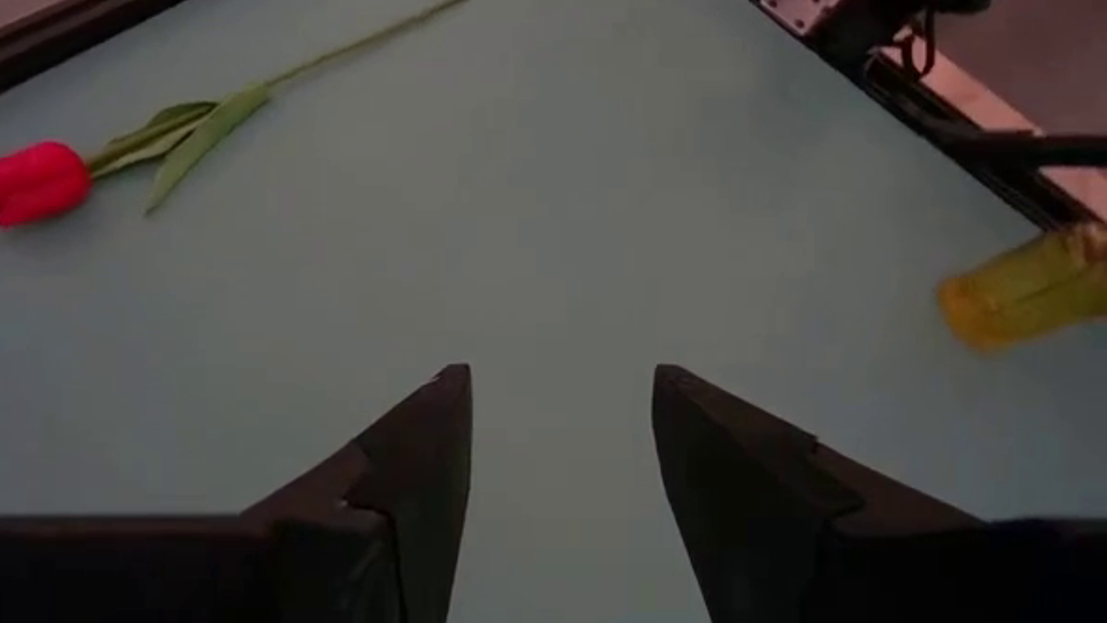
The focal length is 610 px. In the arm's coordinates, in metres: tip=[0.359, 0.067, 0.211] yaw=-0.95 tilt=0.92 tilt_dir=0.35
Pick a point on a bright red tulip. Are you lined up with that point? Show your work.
Bright red tulip: pixel (29, 188)
Where the gripper would land if it went straight down: (385, 549)
Offset right in the image ≈ -0.182 m
Offset up in the image ≈ 0.143 m
Image right, in the arm's axes = (cos(yaw), sin(yaw)) = (cos(-0.95), sin(-0.95)) = (0.582, -0.813)
Image up, in the arm's axes = (-sin(yaw), cos(yaw)) = (0.813, 0.582)
Move = offset right * image right + offset up * image up = -0.182 * (0.582, -0.813) + 0.143 * (0.813, 0.582) = (0.010, 0.231) m
Target = tip + move = (0.359, 0.067) + (0.010, 0.231) = (0.369, 0.298) m
Distance to move = sqrt(0.010^2 + 0.231^2) = 0.231 m
Lined up (within 0.02 m)? 0.231 >= 0.02, so no
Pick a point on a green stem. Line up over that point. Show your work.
Green stem: pixel (454, 0)
Where the gripper would land if it went straight down: (385, 549)
Offset right in the image ≈ 0.009 m
Offset up in the image ≈ 0.370 m
Image right, in the arm's axes = (cos(yaw), sin(yaw)) = (cos(-0.95), sin(-0.95)) = (0.582, -0.813)
Image up, in the arm's axes = (-sin(yaw), cos(yaw)) = (0.813, 0.582)
Move = offset right * image right + offset up * image up = 0.009 * (0.582, -0.813) + 0.370 * (0.813, 0.582) = (0.306, 0.208) m
Target = tip + move = (0.359, 0.067) + (0.306, 0.208) = (0.665, 0.275) m
Distance to move = sqrt(0.306^2 + 0.208^2) = 0.370 m
Lined up before moving (within 0.02 m)? 0.370 >= 0.02, so no
